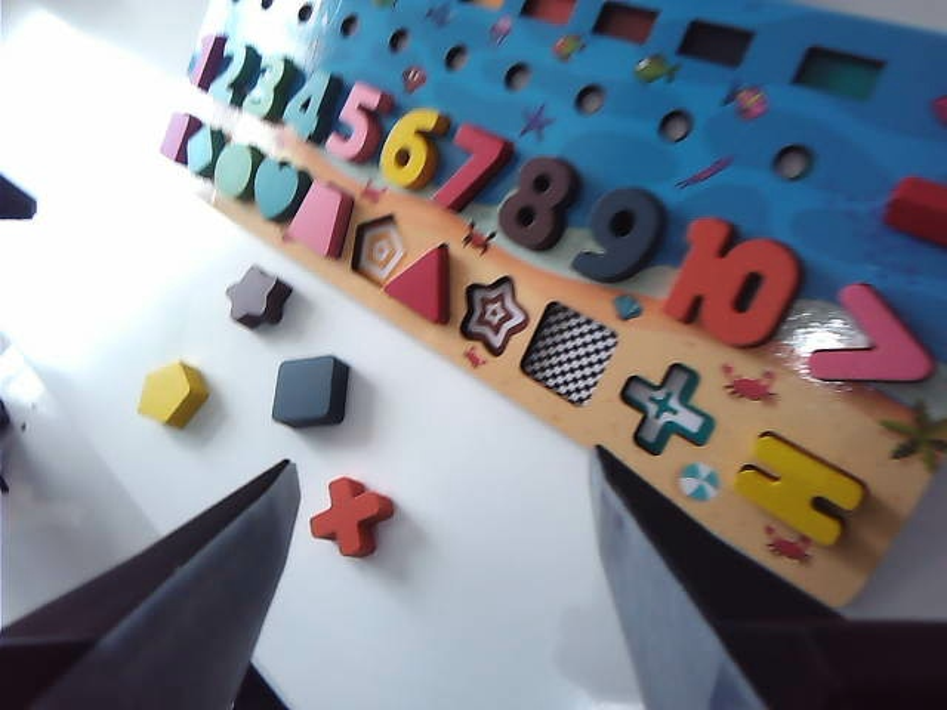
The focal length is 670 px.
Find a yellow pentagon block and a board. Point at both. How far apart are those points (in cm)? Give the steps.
Yellow pentagon block: at (175, 392), depth: about 34.5 cm
Board: at (659, 215), depth: about 24.4 cm
Gap in the image plane: about 23.1 cm
Depth gap = 34.5 - 24.4 = 10.1 cm
Straight-line distance = sqrt(gap in the image plane^2 + depth gap^2) = sqrt(23.1^2 + 10.1^2) = 25.2 cm
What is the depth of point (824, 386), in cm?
21.9
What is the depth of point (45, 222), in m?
0.482
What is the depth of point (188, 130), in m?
0.405
